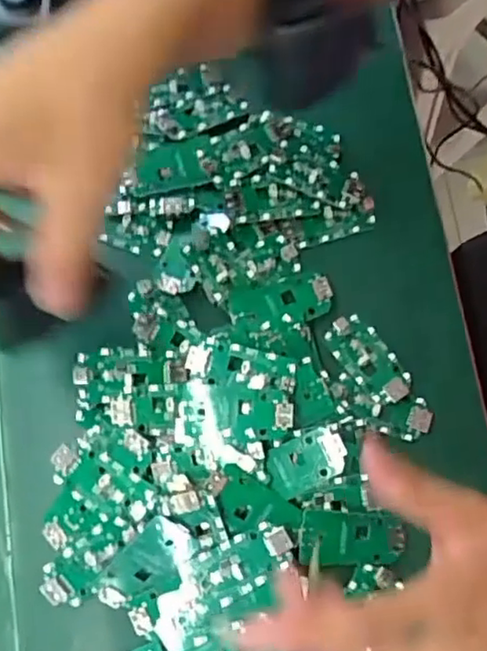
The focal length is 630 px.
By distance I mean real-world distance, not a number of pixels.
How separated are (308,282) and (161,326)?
0.096 meters

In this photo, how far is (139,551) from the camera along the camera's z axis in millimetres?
337

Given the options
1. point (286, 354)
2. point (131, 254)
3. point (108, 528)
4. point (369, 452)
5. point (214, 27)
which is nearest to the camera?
point (369, 452)

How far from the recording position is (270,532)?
0.336 metres

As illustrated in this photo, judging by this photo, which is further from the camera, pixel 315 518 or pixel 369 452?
pixel 315 518

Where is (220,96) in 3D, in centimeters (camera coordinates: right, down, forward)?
(-1.4, -15.1, 45.3)

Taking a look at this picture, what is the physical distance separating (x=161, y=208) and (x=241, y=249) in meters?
0.057

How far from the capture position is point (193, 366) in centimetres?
37.5

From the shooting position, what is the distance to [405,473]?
0.852ft

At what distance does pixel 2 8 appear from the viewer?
0.457m

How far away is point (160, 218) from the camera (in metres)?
0.425

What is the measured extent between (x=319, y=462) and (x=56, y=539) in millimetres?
157

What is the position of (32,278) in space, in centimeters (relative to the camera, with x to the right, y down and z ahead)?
(-9.8, -2.0, 30.8)

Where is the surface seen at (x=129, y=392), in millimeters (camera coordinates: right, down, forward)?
(-67, 41, 376)

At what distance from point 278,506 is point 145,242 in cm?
19.3

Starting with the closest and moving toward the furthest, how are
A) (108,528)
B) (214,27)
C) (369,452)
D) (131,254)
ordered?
(369,452)
(214,27)
(108,528)
(131,254)

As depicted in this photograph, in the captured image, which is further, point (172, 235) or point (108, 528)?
point (172, 235)

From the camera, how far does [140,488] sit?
0.355m

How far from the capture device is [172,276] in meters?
0.416

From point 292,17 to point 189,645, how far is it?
328 millimetres

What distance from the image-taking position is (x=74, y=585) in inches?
13.65

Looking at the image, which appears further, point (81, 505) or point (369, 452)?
point (81, 505)

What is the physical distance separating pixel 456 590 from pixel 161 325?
0.771ft
